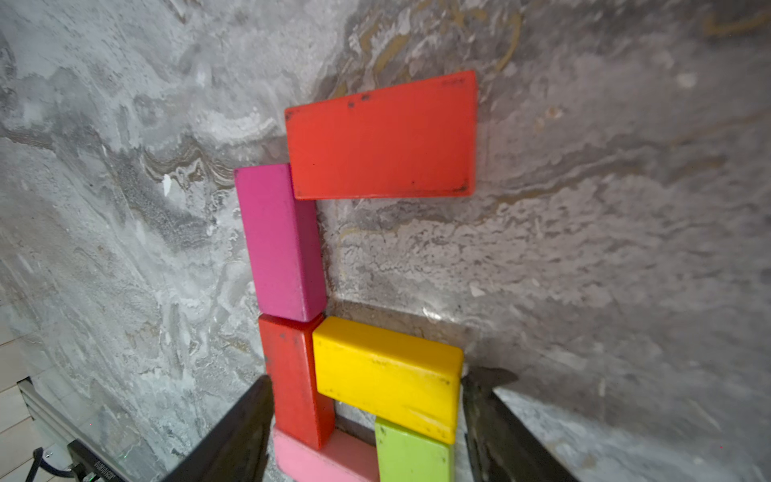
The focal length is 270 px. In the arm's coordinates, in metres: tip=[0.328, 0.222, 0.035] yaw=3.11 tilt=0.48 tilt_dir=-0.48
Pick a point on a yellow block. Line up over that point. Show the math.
Yellow block: at (392, 374)
Spot straight below the gripper: (381, 374)
Gap right in the image ~ 0.005 m
Gap up in the image ~ 0.001 m
Image right, in the arm's axes = (cos(yaw), sin(yaw)) = (cos(3.11), sin(3.11)) = (-1.000, 0.032)
Image up, in the arm's axes = (-sin(yaw), cos(yaw)) = (-0.032, -1.000)
Move = gap right * image right + gap up * image up = 0.005 * (-1.000, 0.032) + 0.001 * (-0.032, -1.000) = (-0.005, -0.001) m
Target = tip + move = (0.328, 0.222) + (-0.005, -0.001) = (0.323, 0.221) m
Length of the move = sqrt((-0.005)**2 + (-0.001)**2) = 0.005 m
Lined up before the move (within 0.02 m)? 0.005 < 0.02, so yes
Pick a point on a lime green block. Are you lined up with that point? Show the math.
Lime green block: at (413, 457)
Spot straight below the gripper: (381, 374)
Gap right in the image ~ 0.014 m
Gap up in the image ~ -0.034 m
Image right, in the arm's axes = (cos(yaw), sin(yaw)) = (cos(3.11), sin(3.11)) = (-1.000, 0.032)
Image up, in the arm's axes = (-sin(yaw), cos(yaw)) = (-0.032, -1.000)
Move = gap right * image right + gap up * image up = 0.014 * (-1.000, 0.032) + (-0.034) * (-0.032, -1.000) = (-0.013, 0.034) m
Target = tip + move = (0.328, 0.222) + (-0.013, 0.034) = (0.315, 0.256) m
Length of the move = sqrt((-0.013)**2 + 0.034**2) = 0.036 m
Lined up (within 0.02 m)? 0.036 >= 0.02, so no
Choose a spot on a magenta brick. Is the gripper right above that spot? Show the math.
Magenta brick: at (279, 218)
Spot straight below the gripper: (381, 374)
Gap right in the image ~ -0.041 m
Gap up in the image ~ 0.054 m
Image right, in the arm's axes = (cos(yaw), sin(yaw)) = (cos(3.11), sin(3.11)) = (-1.000, 0.032)
Image up, in the arm's axes = (-sin(yaw), cos(yaw)) = (-0.032, -1.000)
Move = gap right * image right + gap up * image up = -0.041 * (-1.000, 0.032) + 0.054 * (-0.032, -1.000) = (0.039, -0.055) m
Target = tip + move = (0.328, 0.222) + (0.039, -0.055) = (0.367, 0.167) m
Length of the move = sqrt(0.039**2 + (-0.055)**2) = 0.067 m
Lined up (within 0.02 m)? 0.067 >= 0.02, so no
